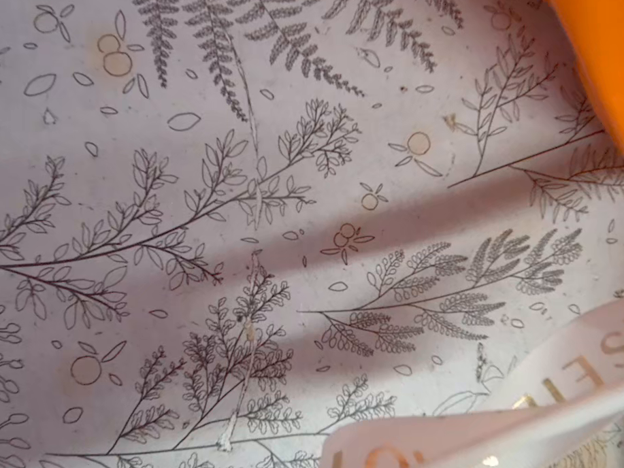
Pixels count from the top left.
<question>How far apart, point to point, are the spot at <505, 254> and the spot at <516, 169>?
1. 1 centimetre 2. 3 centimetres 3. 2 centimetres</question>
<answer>2.</answer>
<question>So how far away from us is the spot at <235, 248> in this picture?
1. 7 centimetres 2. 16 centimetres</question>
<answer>2.</answer>
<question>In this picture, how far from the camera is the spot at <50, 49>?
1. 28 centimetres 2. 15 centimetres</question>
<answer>2.</answer>
